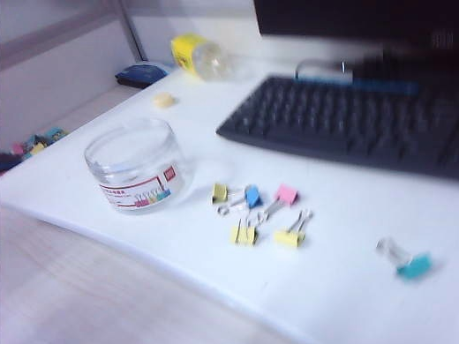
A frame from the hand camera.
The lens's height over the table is 26.6 cm.
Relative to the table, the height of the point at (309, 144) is 1.6 cm.
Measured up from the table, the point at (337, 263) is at 0.0 cm.
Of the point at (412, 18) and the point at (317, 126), the point at (317, 126) is lower.
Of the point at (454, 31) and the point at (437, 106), the point at (437, 106) is lower.
